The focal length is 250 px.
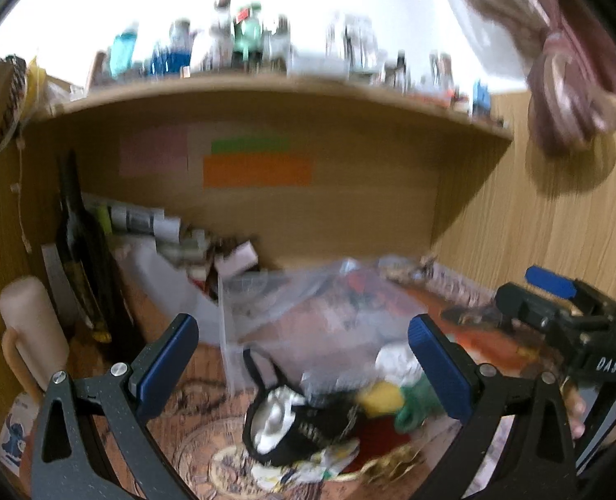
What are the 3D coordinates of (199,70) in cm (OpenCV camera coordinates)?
(-10.9, -18.1, 18.8)

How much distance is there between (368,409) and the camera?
0.657 feet

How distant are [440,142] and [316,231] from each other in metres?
0.366

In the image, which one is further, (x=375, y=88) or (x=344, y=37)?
(x=344, y=37)

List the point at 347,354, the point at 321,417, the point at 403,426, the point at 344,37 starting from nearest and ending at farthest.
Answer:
the point at 321,417
the point at 403,426
the point at 347,354
the point at 344,37

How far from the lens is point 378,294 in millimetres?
405

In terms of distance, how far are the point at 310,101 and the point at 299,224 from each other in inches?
10.33

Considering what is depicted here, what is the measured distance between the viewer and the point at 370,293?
1.408 feet

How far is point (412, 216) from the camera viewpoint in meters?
0.554

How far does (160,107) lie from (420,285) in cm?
59.2

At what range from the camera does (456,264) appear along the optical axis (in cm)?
50.0

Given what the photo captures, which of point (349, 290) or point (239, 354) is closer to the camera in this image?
point (239, 354)

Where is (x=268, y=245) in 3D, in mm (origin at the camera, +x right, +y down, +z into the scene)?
(-78, -9, 496)

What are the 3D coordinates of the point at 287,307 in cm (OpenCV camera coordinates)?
(-3.5, 9.9, 42.3)

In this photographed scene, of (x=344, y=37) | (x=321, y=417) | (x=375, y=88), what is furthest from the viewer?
(x=344, y=37)

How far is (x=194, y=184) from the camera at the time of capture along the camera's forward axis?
1.372 ft

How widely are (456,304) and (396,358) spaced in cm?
27.5

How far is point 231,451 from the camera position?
6.71 inches

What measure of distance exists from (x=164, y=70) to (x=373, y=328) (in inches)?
15.52

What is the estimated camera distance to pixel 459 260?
19.31 inches

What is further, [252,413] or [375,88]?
[375,88]

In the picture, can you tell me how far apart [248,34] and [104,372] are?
54.9 centimetres

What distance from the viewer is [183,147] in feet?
1.274
